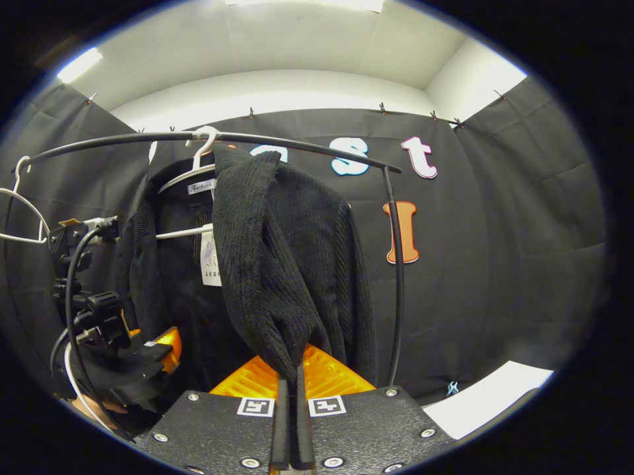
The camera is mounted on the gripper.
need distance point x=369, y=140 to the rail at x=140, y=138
40.5 in.
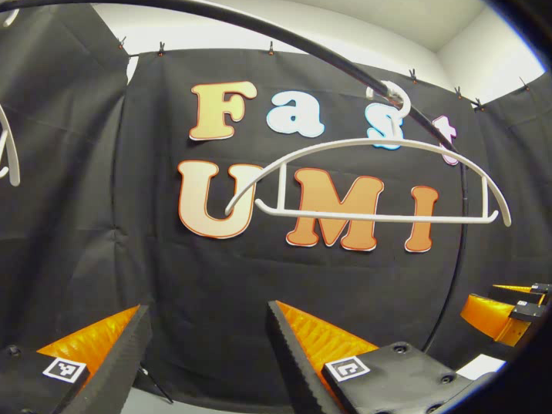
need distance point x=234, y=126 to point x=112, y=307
37.7 in.
